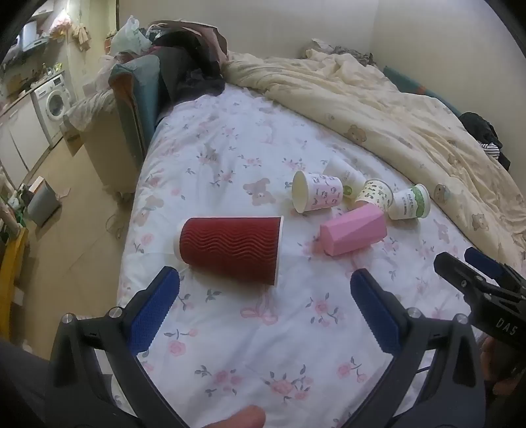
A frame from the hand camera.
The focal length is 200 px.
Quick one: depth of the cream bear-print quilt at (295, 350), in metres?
0.200 m.
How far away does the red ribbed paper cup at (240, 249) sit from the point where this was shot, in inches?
8.3 in.
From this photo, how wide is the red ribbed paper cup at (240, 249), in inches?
2.7 in.
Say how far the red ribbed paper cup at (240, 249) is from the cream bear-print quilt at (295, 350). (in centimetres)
14.1 cm.
